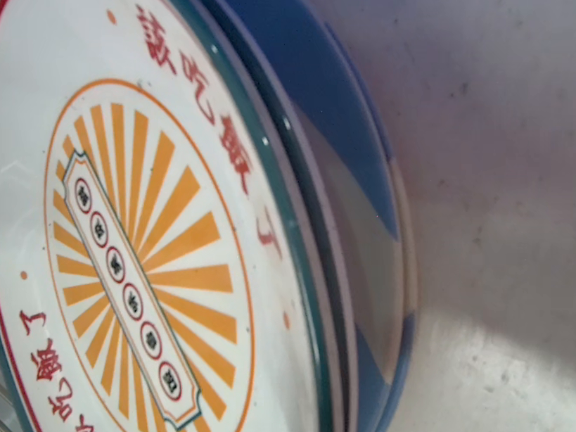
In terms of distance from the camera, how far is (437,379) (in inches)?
5.35

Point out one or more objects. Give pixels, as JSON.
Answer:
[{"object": "striped plate", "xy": [328, 99]}]

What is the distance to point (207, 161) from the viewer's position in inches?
4.99

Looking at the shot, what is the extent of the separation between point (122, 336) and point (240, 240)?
0.077m

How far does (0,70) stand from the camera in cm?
17.2

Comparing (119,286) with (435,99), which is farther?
(119,286)

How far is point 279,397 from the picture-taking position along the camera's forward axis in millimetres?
120

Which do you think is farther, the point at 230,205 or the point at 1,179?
the point at 1,179

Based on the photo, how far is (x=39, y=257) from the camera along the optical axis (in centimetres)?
19.9

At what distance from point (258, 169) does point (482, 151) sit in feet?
0.188

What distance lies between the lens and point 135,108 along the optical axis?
0.140 meters

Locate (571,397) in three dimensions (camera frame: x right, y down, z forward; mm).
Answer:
(69, 42, 117)

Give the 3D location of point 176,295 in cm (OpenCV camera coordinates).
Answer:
(-3.6, 2.4, 15.2)

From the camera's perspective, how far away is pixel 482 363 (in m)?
0.128

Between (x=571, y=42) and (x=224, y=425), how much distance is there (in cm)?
13.2

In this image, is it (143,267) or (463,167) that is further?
(143,267)

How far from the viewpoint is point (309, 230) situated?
0.308ft

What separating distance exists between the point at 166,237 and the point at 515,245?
9.9cm
